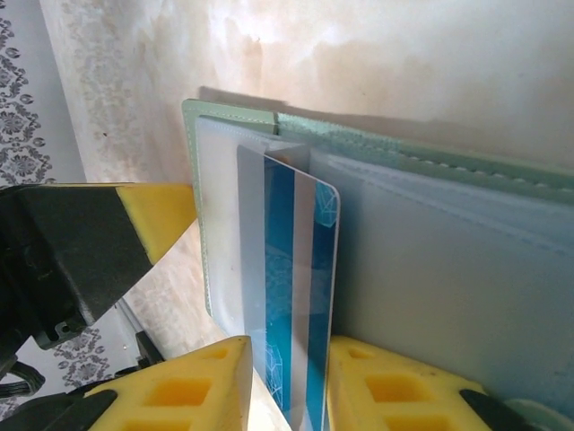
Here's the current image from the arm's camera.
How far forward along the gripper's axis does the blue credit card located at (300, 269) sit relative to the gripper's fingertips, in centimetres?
0.7 cm
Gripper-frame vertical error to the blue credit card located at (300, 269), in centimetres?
2.2 cm up
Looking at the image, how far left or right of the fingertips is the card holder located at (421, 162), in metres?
0.026 m to the right
